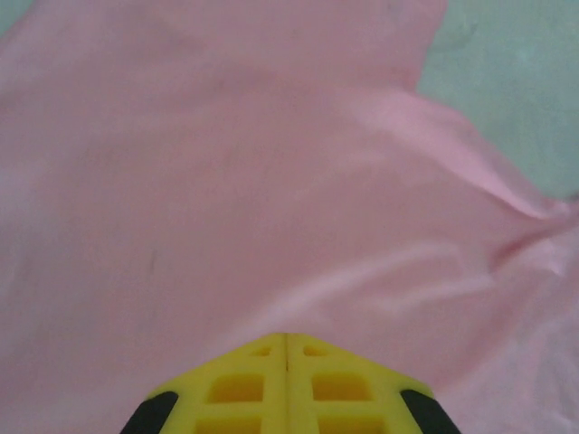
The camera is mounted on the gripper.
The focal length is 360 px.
* **camera range to the surface at (101, 357):** 19 centimetres
* **camera-to-surface at (289, 362) distance:** 7 centimetres
* **the surface at (145, 345) observed depth:** 20 centimetres
